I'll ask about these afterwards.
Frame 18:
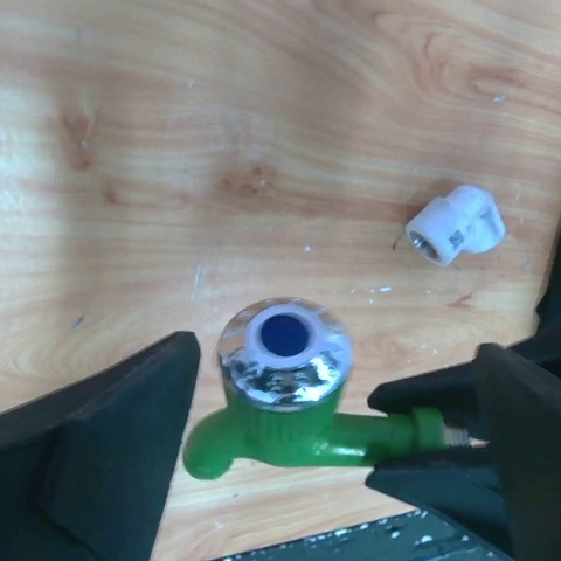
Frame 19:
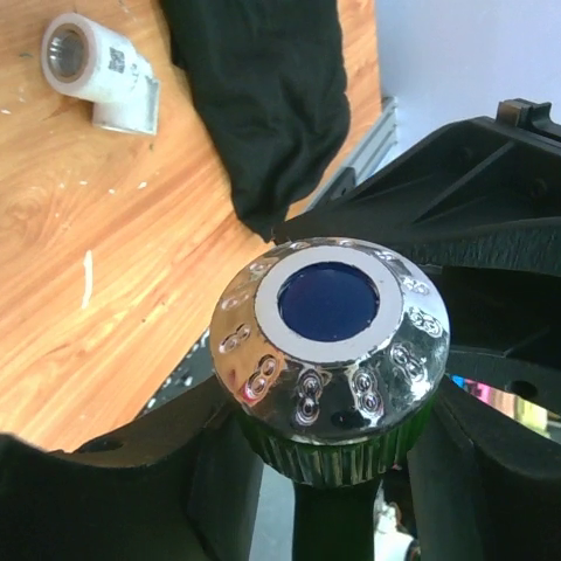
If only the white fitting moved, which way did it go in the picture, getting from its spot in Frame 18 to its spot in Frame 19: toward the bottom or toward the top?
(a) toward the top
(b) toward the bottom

a

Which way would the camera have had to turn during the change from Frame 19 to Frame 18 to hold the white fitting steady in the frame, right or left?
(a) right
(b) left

a

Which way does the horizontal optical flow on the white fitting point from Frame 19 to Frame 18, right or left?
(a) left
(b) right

b

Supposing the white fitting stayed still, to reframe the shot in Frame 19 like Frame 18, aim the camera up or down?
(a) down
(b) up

b

